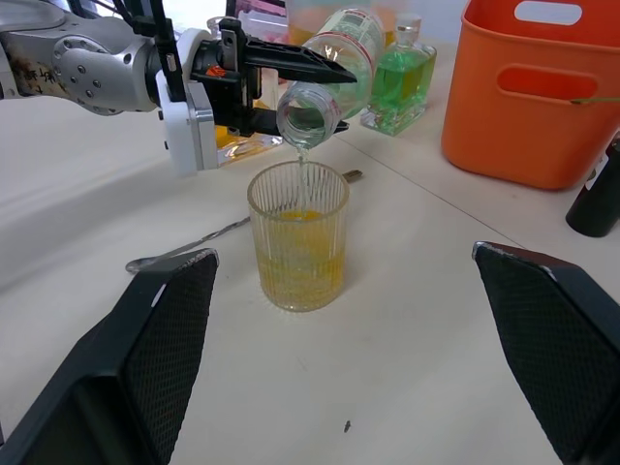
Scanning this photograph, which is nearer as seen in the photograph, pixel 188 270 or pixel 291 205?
pixel 188 270

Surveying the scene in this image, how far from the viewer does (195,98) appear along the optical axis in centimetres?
22.2

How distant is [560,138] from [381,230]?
0.625 ft

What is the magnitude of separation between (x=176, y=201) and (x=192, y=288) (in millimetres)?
333

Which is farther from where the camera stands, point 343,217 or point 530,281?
point 343,217

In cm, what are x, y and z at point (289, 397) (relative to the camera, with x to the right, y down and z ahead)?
(-1.3, 10.8, 24.6)

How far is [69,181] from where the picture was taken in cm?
41.5

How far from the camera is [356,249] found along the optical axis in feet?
1.133

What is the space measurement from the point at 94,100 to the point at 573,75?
380 mm

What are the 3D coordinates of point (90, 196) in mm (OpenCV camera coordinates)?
(-228, -37, 398)

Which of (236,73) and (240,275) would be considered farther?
(240,275)

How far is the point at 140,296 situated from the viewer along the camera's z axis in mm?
68

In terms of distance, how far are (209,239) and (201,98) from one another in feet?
0.519

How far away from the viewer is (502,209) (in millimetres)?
386

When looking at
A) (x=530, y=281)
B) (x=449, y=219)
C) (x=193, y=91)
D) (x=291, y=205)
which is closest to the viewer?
(x=530, y=281)

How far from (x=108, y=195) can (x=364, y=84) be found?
0.930 ft

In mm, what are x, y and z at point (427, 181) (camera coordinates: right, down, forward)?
(132, -55, 421)

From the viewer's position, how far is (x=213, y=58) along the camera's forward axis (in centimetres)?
25.5

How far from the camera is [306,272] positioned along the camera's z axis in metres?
0.273

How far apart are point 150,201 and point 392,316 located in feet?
0.869

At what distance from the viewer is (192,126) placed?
8.62 inches

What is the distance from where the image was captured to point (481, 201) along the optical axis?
39.4 centimetres

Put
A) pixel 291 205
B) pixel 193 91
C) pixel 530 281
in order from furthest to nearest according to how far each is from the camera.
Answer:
pixel 291 205, pixel 193 91, pixel 530 281
